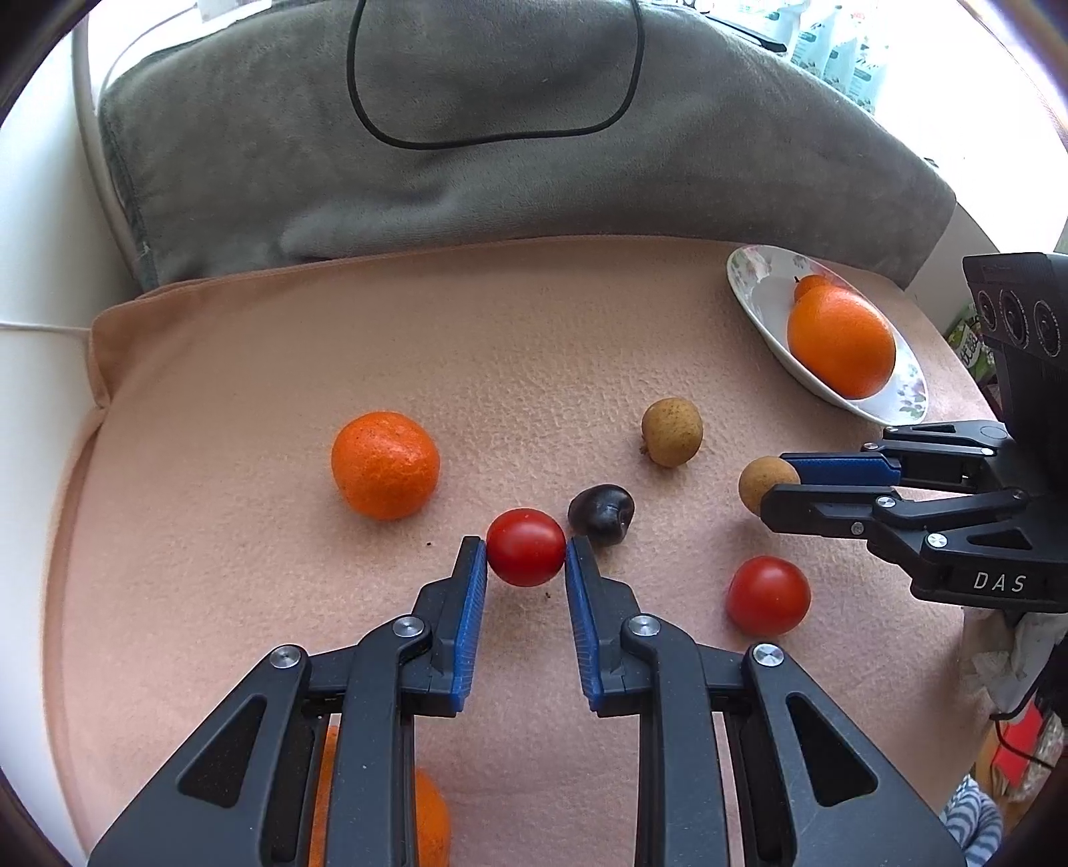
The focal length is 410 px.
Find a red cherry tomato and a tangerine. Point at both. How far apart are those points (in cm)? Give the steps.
Red cherry tomato: at (524, 540), depth: about 11.7 cm
Tangerine: at (384, 459), depth: about 13.2 cm
Difference across the image: about 5.3 cm
Depth difference = 13.2 - 11.7 = 1.5 cm
Distance = sqrt(difference across the image^2 + depth difference^2) = sqrt(5.3^2 + 1.5^2) = 5.5 cm
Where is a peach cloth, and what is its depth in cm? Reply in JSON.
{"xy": [209, 540], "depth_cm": 13.2}
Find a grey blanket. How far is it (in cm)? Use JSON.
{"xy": [242, 161], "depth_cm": 15.7}
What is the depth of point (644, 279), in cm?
25.0
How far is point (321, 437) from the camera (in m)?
0.17
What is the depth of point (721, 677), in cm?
6.6
